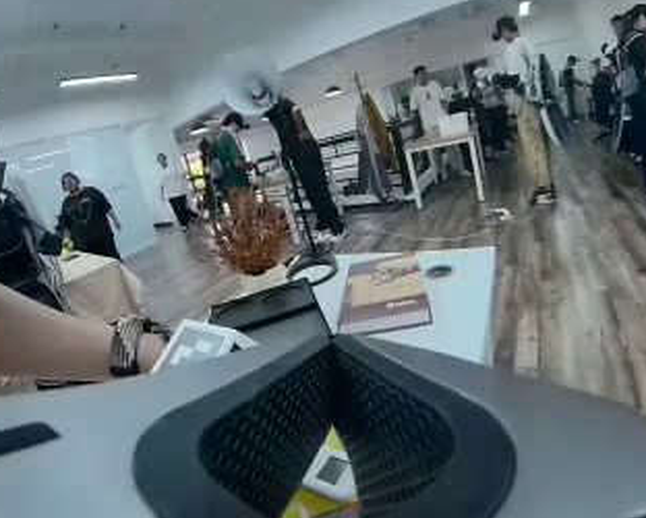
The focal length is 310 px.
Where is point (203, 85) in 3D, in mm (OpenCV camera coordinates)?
(-2157, -2957, 4777)

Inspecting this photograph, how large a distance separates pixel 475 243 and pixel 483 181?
165.5 cm

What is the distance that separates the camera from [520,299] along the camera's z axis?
62.49 inches

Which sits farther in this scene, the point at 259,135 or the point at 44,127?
the point at 259,135

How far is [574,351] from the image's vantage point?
1162 mm

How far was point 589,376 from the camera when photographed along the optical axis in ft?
3.387

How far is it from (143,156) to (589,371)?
21.787 ft

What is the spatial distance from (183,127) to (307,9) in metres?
3.458

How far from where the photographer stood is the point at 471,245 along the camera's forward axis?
7.432ft

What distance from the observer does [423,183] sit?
376.8 centimetres

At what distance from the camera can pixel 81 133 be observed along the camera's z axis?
4.400 m

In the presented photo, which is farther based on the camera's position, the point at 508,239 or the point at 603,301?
the point at 508,239

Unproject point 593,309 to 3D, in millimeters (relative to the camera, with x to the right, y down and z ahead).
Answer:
(1317, 318, 1286)

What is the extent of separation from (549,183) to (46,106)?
277.64 inches

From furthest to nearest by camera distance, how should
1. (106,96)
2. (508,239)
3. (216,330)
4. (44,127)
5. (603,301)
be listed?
(106,96)
(44,127)
(508,239)
(603,301)
(216,330)

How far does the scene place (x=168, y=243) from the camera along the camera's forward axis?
5.244m

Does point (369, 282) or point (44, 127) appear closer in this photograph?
point (369, 282)

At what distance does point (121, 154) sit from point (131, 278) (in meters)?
4.470

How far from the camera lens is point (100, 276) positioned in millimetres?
1687

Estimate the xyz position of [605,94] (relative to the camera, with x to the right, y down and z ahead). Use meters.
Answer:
(3.586, -1.865, 2.717)

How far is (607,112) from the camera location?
2846mm

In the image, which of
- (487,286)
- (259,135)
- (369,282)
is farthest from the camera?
(259,135)

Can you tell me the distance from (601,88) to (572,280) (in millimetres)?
3257
